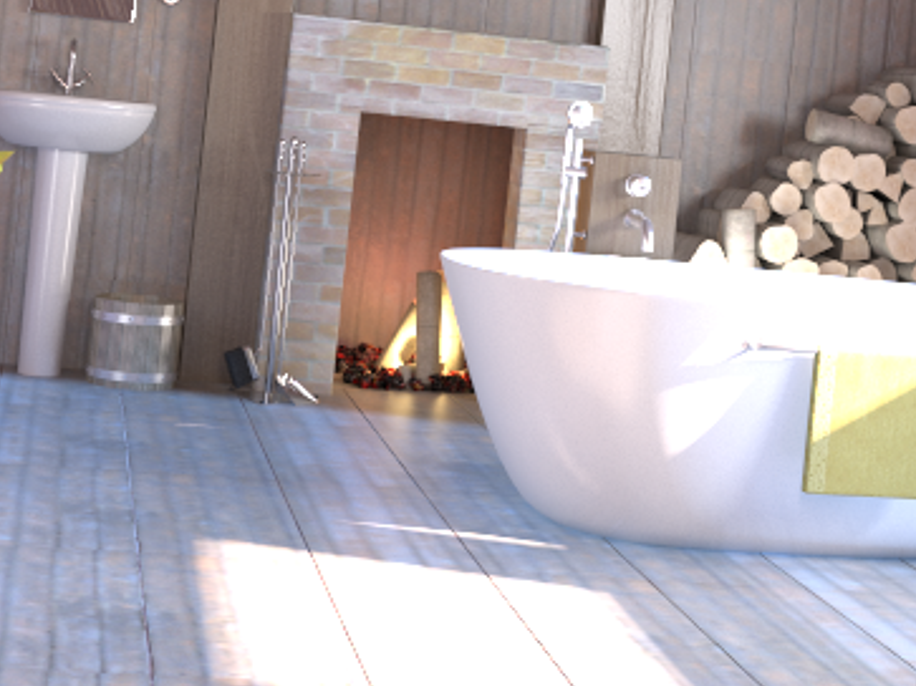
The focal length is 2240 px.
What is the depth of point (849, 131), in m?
7.91
